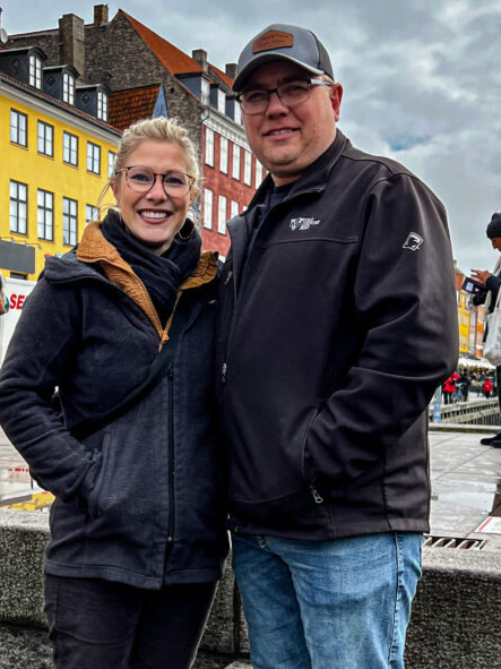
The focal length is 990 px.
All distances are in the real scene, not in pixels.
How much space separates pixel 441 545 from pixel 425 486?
1.79 meters

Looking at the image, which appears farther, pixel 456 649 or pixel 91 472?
pixel 456 649

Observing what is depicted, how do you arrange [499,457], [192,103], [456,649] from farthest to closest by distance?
[192,103]
[499,457]
[456,649]

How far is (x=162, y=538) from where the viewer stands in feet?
7.87

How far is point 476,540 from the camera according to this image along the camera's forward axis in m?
3.96

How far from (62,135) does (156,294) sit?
37.7 m

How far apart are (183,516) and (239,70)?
1.08 metres

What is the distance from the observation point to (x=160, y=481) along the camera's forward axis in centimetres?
241

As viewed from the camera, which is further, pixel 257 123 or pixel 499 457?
pixel 499 457

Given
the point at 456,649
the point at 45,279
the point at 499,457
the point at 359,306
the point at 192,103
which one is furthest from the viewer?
the point at 192,103

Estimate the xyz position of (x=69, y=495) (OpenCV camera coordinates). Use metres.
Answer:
(-0.44, 0.39, 2.39)

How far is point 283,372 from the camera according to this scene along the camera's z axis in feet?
7.13

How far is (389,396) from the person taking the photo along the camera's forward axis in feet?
6.66

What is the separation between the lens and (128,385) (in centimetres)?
246

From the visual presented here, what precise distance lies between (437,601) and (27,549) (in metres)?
1.61

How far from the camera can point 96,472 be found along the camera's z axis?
240cm

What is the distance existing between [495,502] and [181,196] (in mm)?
3312

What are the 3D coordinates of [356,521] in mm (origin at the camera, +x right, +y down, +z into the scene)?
(227, 398, 2094)

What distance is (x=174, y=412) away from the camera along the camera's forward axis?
8.05ft

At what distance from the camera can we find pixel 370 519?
2099mm

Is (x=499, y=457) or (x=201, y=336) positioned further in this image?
(x=499, y=457)

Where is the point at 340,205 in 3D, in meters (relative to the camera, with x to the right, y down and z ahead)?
(0.20, -0.28, 2.20)

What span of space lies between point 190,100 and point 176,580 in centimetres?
4685
